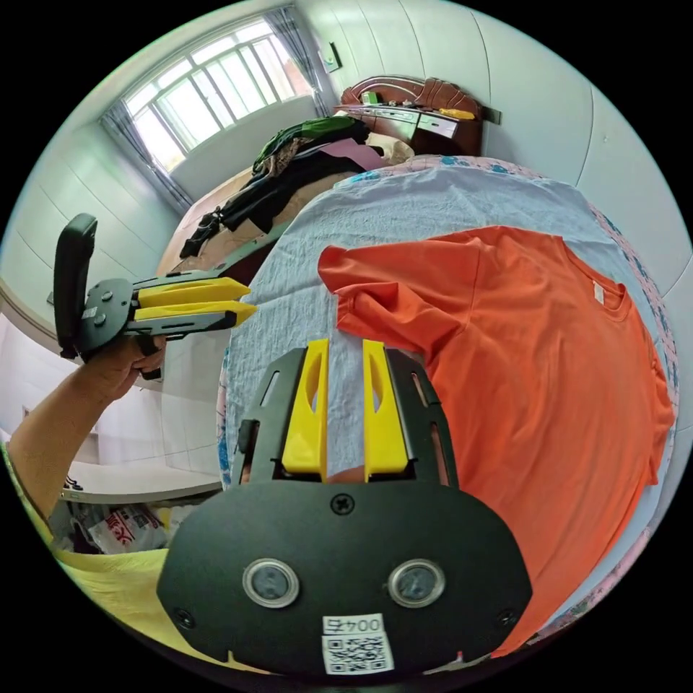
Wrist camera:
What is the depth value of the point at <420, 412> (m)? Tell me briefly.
The range from the camera to the point at <420, 412> is 0.075 metres.

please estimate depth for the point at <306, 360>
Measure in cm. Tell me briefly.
The point at <306, 360> lies at roughly 9.8 centimetres from the camera.

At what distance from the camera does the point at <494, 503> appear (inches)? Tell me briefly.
From the lens, the point at <494, 503> is about 5.5 inches away.

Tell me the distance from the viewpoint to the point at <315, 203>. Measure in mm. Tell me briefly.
The range from the camera to the point at <315, 203> is 359 millimetres.

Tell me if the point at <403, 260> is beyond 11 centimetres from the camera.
yes

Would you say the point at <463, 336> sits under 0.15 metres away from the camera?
no

